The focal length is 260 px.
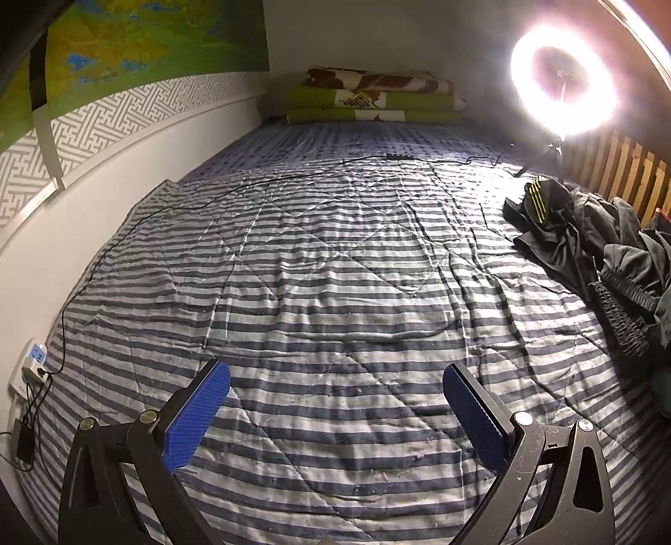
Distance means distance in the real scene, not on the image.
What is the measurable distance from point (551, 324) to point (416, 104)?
4.028 ft

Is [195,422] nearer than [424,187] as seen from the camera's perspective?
Yes

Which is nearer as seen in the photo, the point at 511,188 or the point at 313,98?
the point at 511,188

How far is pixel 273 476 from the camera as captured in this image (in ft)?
0.560

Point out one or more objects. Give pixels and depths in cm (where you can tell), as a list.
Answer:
- bare striped quilt [319, 268]: 35.0 cm
- lit ring light [564, 80]
- wall socket [36, 365]
- thin black cable [269, 181]

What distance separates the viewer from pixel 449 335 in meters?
0.256

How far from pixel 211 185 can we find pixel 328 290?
1.785 feet

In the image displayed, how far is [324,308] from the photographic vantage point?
0.300 meters

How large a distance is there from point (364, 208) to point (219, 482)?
462 mm

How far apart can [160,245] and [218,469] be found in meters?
0.450

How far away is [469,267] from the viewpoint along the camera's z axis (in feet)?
1.064

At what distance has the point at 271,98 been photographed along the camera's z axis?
137.3 centimetres

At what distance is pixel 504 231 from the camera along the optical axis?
377 mm

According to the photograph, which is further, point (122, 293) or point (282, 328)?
point (122, 293)

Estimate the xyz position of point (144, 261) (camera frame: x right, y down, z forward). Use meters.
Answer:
(-0.378, -0.035, 0.413)

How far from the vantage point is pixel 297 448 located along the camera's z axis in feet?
0.623

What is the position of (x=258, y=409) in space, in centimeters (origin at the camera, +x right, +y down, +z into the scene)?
(-7.2, 12.6, 21.8)

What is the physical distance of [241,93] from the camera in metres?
1.024
